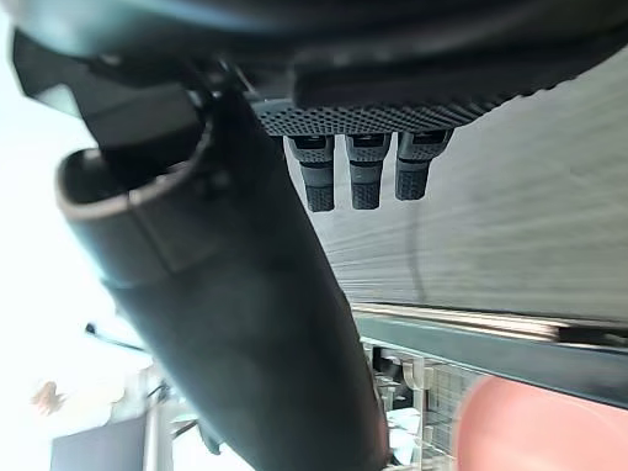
Measured in 3D, the distance from the spot at (318, 372) to the spot at (235, 442) is two centimetres.
The camera is separated from the spot at (318, 372) by seven centimetres.
The spot at (158, 315) and the spot at (484, 444) differ in depth, and the closer of them is the spot at (158, 315).
Seen from the camera, the spot at (196, 413) lies at a depth of seven centimetres.
From the viewpoint of this photo, the spot at (334, 344) is seven centimetres away.
From where the picture was taken, the spot at (235, 442) is about seven centimetres away.
The range from the camera to the spot at (320, 285) is seven centimetres.
The estimated distance from the spot at (484, 444) to the spot at (320, 285) is thirty-three centimetres.
